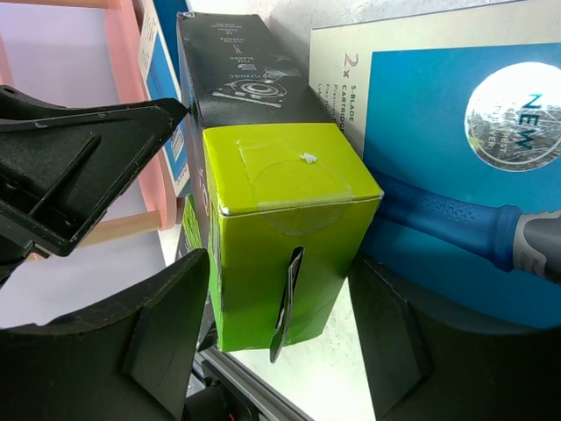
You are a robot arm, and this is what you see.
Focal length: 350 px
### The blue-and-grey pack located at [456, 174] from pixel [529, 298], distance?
about 43 millimeters

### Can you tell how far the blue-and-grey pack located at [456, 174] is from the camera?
about 113 millimeters

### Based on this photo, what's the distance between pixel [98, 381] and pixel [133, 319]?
about 16 millimeters

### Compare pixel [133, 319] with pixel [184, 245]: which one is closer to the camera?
pixel [133, 319]

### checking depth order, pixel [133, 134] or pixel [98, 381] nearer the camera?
pixel [98, 381]

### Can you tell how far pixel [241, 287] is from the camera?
about 127 millimeters

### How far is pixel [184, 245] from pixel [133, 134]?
about 188 millimeters

